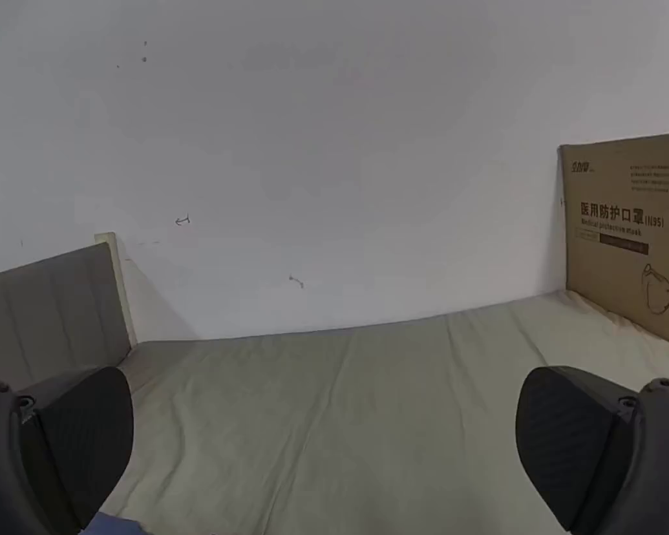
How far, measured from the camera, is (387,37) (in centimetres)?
95.5

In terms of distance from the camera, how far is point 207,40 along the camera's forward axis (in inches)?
36.75

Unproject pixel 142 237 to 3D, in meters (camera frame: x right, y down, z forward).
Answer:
(-0.613, -0.079, 1.071)

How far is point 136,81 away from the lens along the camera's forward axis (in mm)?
951

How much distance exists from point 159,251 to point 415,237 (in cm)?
80.1

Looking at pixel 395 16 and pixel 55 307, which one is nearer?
pixel 55 307

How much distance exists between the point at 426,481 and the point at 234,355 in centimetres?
67.2

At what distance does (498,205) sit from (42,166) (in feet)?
5.145

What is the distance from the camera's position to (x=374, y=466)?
54.7 cm

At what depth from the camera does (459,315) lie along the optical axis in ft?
3.636

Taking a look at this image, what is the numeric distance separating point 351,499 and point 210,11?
1.282 metres

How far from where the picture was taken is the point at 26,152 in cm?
97.7

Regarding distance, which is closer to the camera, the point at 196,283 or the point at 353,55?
the point at 353,55

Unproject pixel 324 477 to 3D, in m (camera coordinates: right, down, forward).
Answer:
(-0.014, 0.338, 0.535)

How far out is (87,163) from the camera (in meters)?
1.005

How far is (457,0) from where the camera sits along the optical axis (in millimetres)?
923

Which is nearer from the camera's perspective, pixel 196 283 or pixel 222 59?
pixel 222 59
